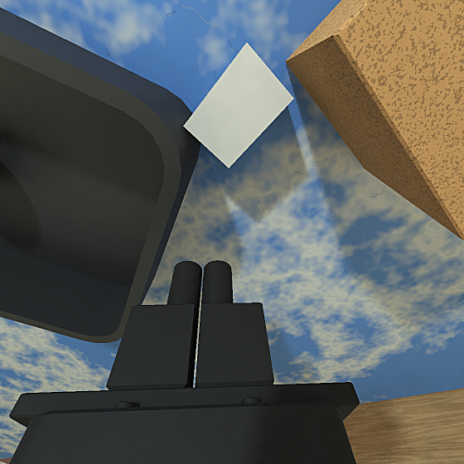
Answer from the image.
Input: How far must the fingertips go to be at the block at (239, 107)? A rough figure will do.
Output: 8 cm
Input: What's the along-axis gap between the gripper tips and the surface at (171, 180)? A rough figure will do.
Output: 2 cm
Input: which way to nudge the arm for the surface at (114, 147), left or right
Output: left
Input: teleop check: sideways distance from claw to the surface at (149, 100)? A rough figure will do.
Output: left 2 cm
Input: Is the surface at (149, 100) still farther away than 4 cm along the line the tool tip is pointing? Return a boolean.
Output: false
Input: how much further does the gripper need to advance to be level with the surface at (114, 147)
A rough figure will do.
Output: 7 cm
Input: Tell me whether the surface at (171, 180) sits left of the fingers. Return a boolean.
Output: true
